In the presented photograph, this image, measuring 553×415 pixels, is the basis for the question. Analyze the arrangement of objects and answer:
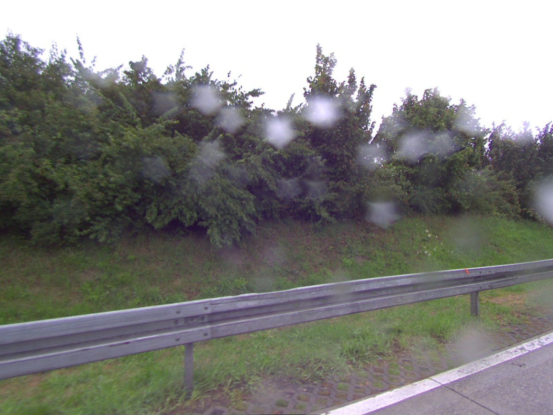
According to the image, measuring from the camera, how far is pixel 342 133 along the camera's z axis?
27.0ft

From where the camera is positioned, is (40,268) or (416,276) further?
(416,276)

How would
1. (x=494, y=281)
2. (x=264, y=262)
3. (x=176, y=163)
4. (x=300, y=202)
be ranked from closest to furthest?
(x=494, y=281), (x=176, y=163), (x=264, y=262), (x=300, y=202)

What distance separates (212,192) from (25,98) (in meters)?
3.50

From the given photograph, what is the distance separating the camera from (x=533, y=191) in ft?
47.9

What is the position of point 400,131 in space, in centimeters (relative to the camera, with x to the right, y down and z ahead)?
(423, -249, 1148)

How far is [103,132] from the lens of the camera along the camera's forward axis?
6.05 metres

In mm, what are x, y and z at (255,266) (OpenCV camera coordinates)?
(-424, 1128, 6803)

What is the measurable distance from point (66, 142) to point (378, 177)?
26.5 feet

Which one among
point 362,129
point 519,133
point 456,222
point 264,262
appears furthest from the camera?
point 519,133

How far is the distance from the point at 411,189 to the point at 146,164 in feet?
27.5

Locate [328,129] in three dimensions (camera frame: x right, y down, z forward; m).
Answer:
(1.26, -1.81, 8.17)

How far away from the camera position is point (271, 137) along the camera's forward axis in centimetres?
803

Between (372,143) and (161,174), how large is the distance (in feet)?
16.4

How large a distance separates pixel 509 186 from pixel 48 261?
1457cm

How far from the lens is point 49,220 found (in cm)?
549

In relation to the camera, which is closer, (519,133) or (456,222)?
(456,222)

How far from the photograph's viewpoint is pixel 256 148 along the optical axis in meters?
7.49

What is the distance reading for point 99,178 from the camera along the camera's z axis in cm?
579

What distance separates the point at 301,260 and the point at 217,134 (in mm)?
3030

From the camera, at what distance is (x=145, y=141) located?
5.84 m

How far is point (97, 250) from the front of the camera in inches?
230

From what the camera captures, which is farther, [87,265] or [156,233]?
[156,233]
